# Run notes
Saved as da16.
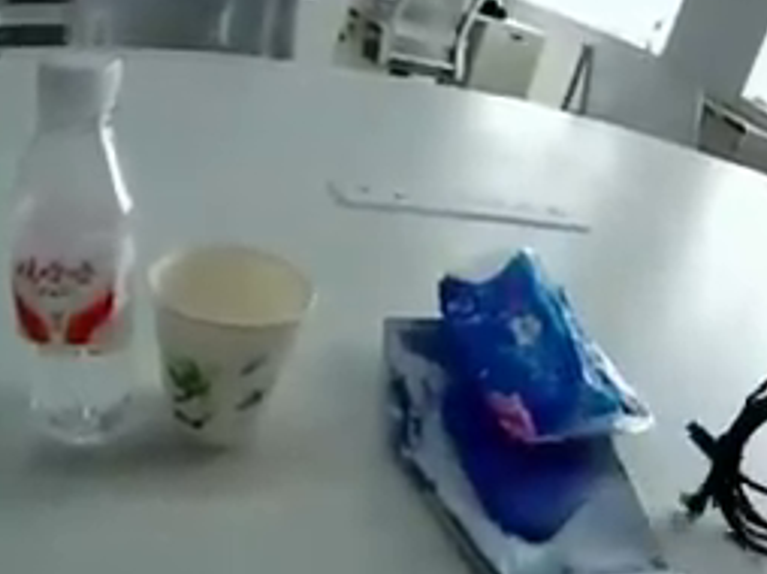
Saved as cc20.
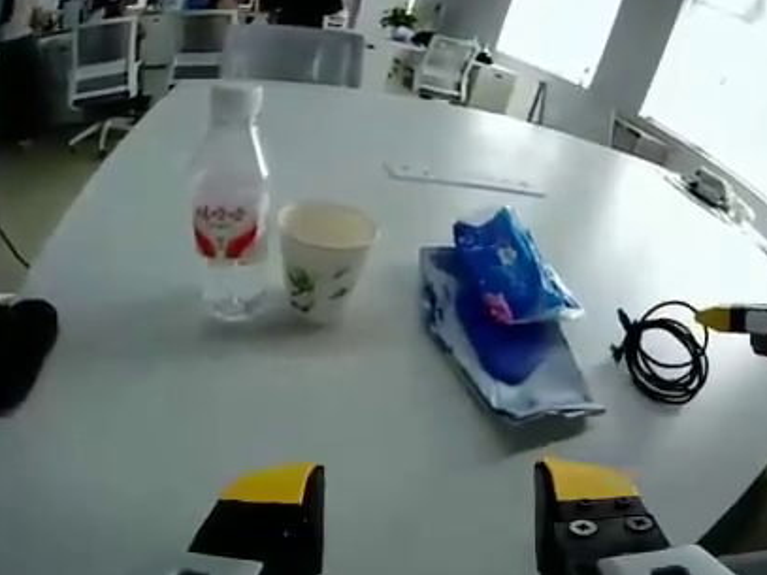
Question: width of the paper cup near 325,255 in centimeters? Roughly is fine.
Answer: 6

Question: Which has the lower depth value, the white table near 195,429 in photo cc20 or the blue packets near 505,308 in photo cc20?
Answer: white table

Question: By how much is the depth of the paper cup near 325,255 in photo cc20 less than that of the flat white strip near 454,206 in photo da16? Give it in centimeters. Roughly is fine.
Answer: 36

